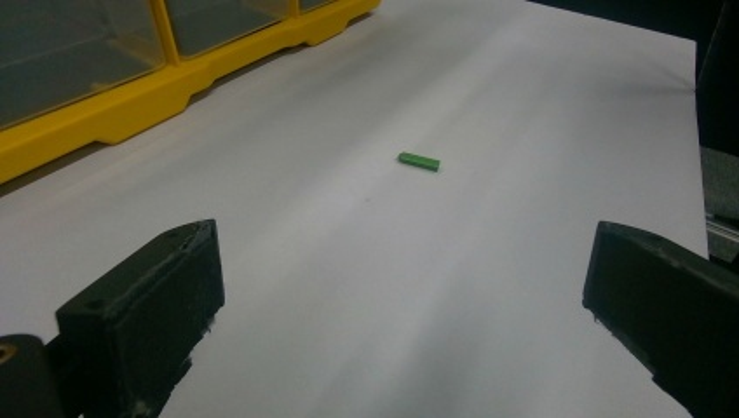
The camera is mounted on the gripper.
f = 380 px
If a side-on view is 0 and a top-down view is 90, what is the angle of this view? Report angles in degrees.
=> 46
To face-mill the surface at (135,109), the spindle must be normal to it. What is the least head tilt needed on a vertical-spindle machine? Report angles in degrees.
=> 90
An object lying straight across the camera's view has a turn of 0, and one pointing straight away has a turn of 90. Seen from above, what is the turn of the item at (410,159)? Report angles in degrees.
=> 21
